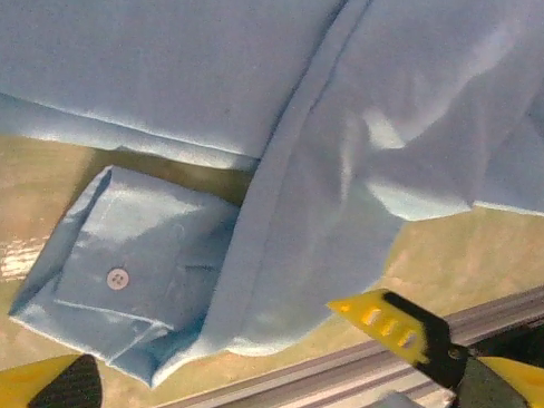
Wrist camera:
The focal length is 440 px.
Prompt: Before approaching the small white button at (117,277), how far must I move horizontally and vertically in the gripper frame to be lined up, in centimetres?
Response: To line the gripper up with the small white button at (117,277) in its own frame, it should move 8.8 centimetres to the left and 7.3 centimetres down.

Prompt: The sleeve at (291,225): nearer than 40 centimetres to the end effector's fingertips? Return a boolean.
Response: true

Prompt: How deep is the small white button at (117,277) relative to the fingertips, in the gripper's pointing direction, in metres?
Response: Estimated 0.120 metres.

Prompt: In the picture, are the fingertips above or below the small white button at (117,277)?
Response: In the picture, the fingertips are below the small white button at (117,277).

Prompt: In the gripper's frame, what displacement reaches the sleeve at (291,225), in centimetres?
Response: The TCP reaches the sleeve at (291,225) after a tool-frame translation of 0.6 centimetres to the right, 5.8 centimetres down and 15.0 centimetres forward.

